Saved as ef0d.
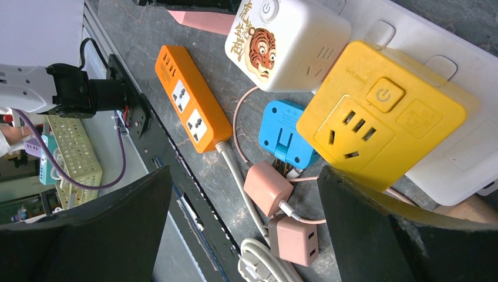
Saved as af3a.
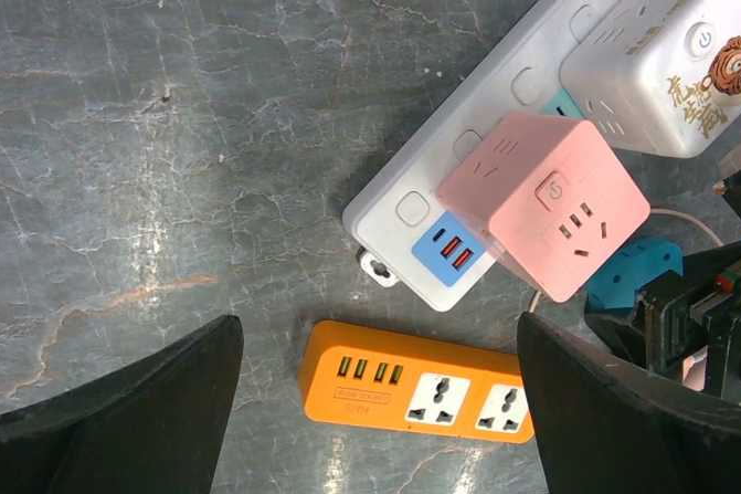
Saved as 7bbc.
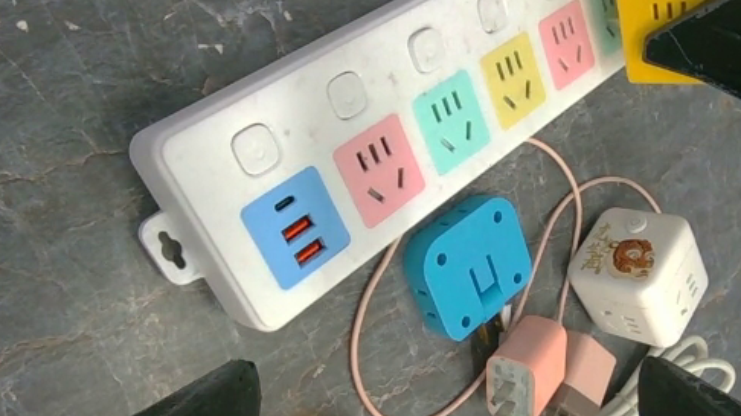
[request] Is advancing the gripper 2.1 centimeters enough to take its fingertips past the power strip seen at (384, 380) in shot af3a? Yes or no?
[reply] No.
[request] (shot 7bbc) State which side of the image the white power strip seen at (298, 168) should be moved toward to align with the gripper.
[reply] Right.
